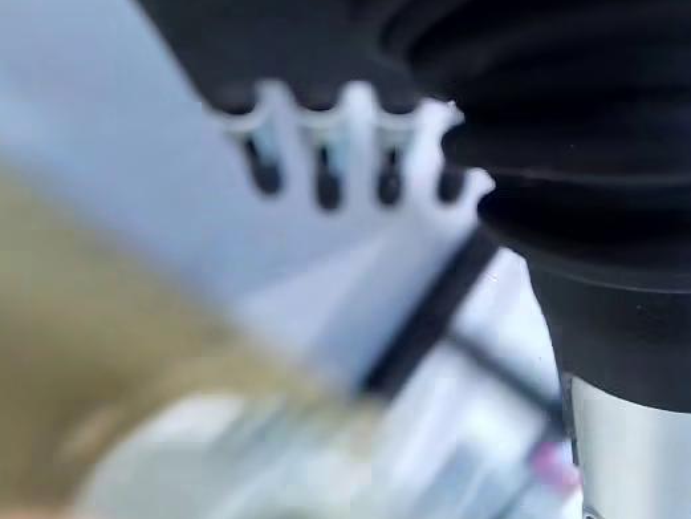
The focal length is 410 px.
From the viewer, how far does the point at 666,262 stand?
5.9 cm

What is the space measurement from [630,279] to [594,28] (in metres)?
0.037

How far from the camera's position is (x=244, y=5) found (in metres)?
0.078

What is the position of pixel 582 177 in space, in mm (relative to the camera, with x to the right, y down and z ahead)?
(36, -12, 61)

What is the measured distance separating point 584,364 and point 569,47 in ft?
0.215

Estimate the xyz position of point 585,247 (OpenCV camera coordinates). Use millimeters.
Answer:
(40, -2, 66)

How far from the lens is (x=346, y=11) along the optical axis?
7.3 cm

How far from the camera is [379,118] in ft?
0.388

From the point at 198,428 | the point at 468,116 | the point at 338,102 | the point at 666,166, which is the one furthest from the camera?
the point at 198,428

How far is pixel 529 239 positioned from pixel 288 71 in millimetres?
62

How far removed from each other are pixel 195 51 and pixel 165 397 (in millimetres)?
234

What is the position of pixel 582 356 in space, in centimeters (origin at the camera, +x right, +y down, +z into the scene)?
(5.2, 2.1, 8.7)

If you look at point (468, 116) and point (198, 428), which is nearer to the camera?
point (468, 116)

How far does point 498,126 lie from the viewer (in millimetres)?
69

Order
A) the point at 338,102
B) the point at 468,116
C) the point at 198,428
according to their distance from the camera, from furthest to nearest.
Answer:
the point at 198,428 > the point at 338,102 > the point at 468,116

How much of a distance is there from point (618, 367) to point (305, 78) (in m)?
0.091

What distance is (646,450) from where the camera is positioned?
84 millimetres

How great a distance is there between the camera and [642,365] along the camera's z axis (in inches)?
3.04

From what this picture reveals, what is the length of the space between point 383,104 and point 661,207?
0.221 ft

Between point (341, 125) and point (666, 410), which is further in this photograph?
point (341, 125)

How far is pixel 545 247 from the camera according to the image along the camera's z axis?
0.072 meters

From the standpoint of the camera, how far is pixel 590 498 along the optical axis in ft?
0.336

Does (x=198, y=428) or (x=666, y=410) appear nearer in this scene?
(x=666, y=410)
